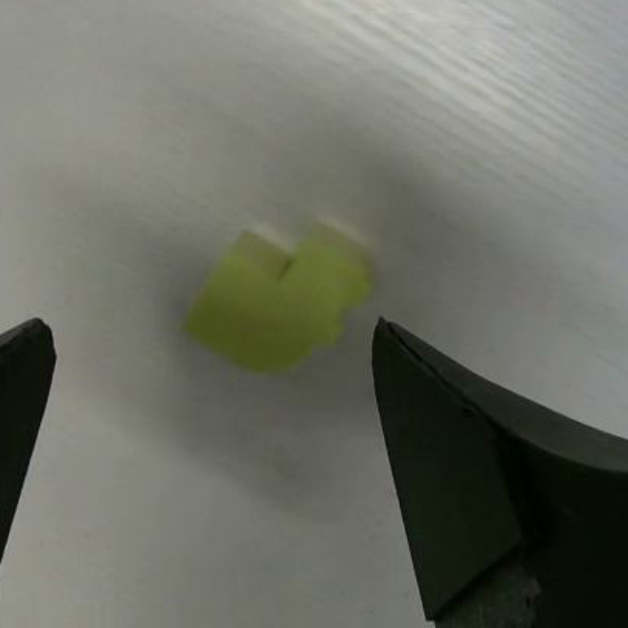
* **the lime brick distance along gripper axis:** 1.0in
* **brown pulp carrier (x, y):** can't see any brown pulp carrier
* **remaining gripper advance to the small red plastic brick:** no small red plastic brick in this image
